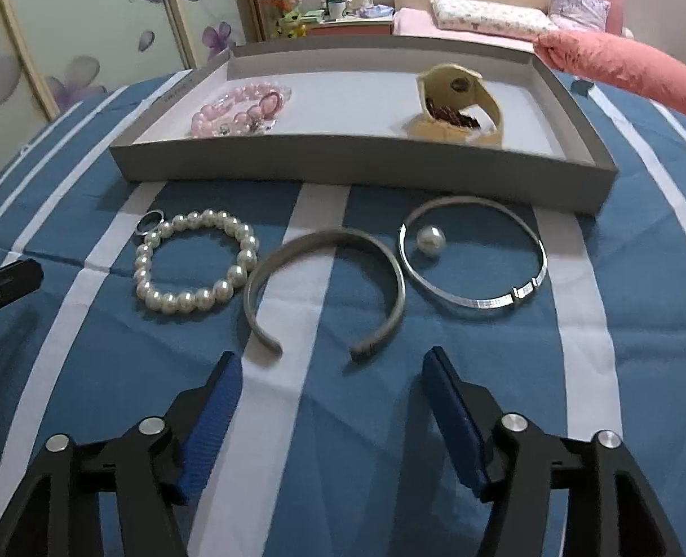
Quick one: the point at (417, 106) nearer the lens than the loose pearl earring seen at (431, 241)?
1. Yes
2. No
2
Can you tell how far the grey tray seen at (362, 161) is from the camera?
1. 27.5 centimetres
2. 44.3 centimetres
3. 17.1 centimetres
3
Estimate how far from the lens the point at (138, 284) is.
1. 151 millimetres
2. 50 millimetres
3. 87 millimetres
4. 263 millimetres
1
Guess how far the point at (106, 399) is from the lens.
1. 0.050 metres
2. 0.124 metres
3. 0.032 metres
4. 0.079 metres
2
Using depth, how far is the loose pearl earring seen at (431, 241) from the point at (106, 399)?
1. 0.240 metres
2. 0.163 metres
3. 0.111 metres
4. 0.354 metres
2
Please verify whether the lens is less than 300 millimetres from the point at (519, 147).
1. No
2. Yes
2
